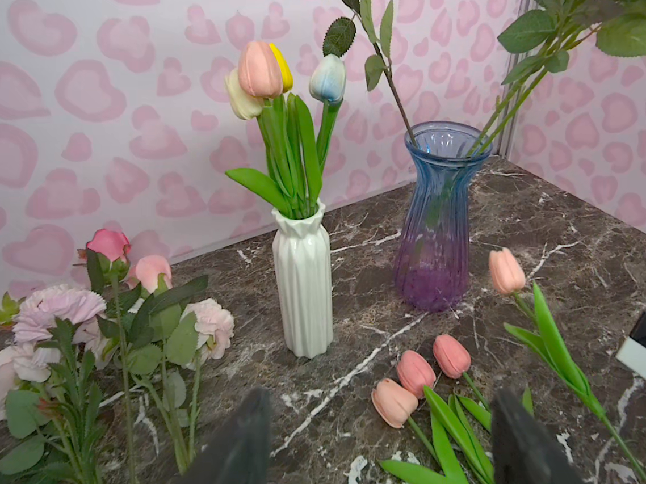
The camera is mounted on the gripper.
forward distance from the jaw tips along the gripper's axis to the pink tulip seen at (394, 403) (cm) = 18.8
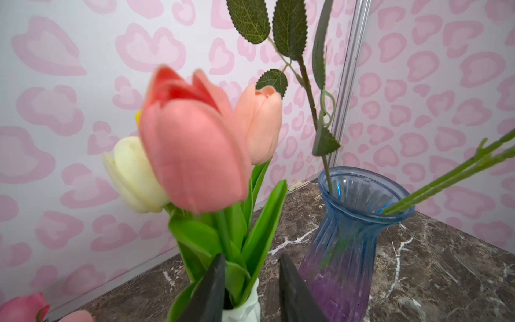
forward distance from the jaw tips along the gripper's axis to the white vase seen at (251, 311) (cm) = 1.6
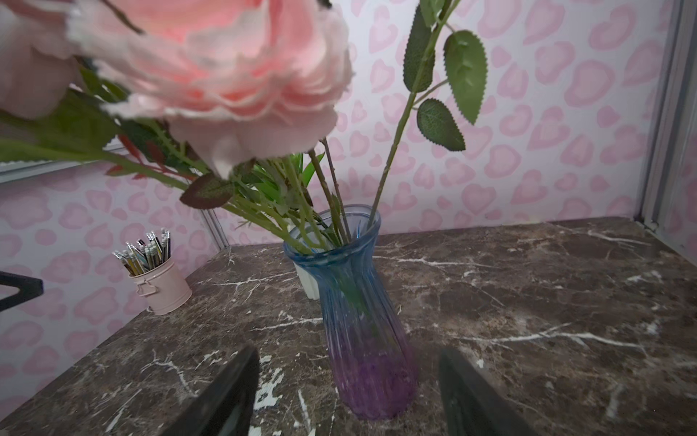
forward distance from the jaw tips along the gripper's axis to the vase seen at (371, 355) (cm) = 10.2
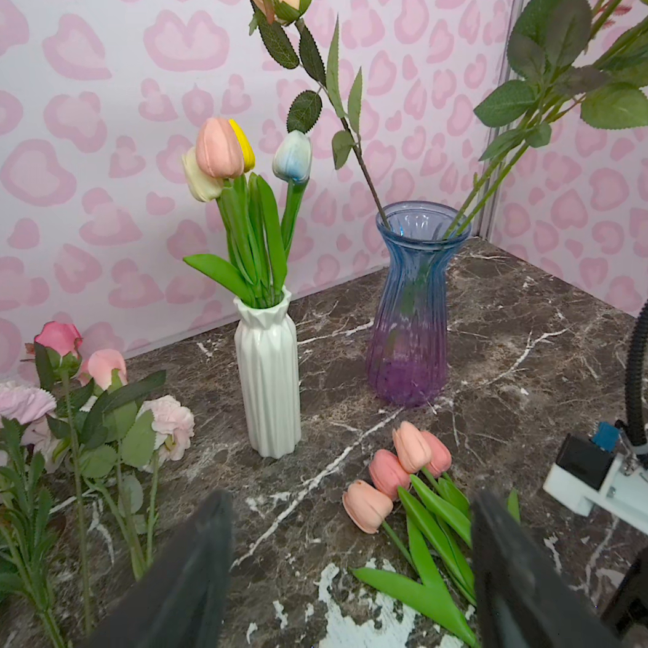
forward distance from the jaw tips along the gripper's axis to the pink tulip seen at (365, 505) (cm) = 18.9
